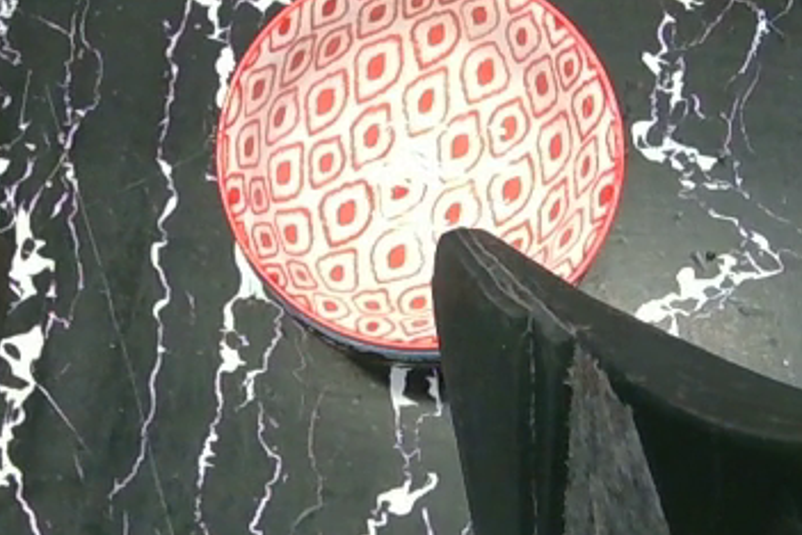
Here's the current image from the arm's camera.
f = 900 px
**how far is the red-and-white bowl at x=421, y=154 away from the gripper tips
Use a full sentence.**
The separation between the fingertips and the red-and-white bowl measures 17.3 centimeters.

